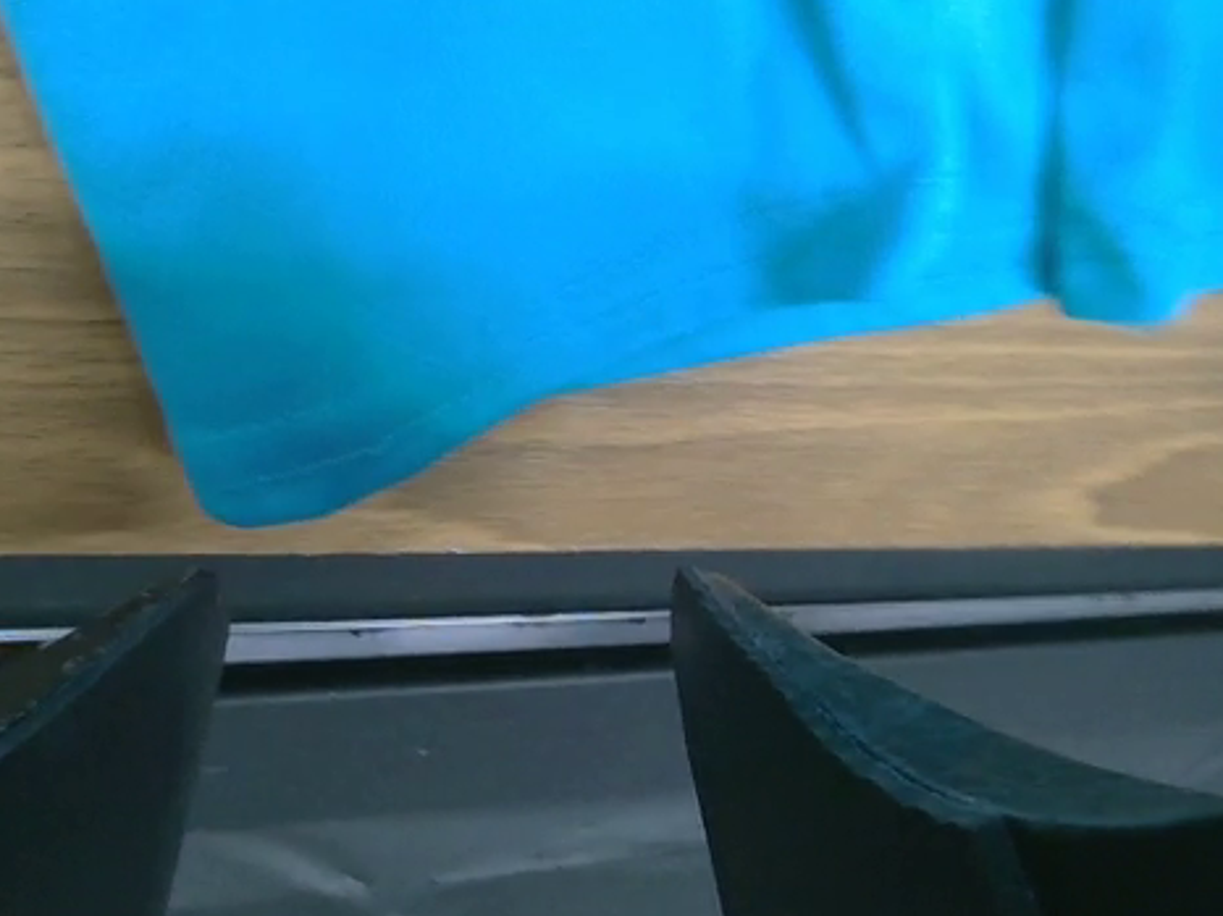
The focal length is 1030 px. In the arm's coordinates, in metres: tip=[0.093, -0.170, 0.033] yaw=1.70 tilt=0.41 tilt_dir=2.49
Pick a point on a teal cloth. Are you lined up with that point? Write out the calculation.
Teal cloth: at (457, 132)
Where the gripper would land: (401, 489)
Gap right in the picture ≈ 0.010 m
Gap up in the picture ≈ 0.059 m
Picture right, in the arm's axes = (cos(yaw), sin(yaw)) = (cos(1.70), sin(1.70)) = (-0.129, 0.992)
Picture up, in the arm's axes = (-sin(yaw), cos(yaw)) = (-0.992, -0.129)
Move = gap right × picture right + gap up × picture up = 0.010 × (-0.129, 0.992) + 0.059 × (-0.992, -0.129) = (-0.060, 0.002) m
Target = tip + move = (0.093, -0.170) + (-0.060, 0.002) = (0.033, -0.168) m
Distance to move = √((-0.060)² + 0.002²) = 0.060 m
Lined up (within 0.02 m)? 0.060 ≥ 0.02, so no
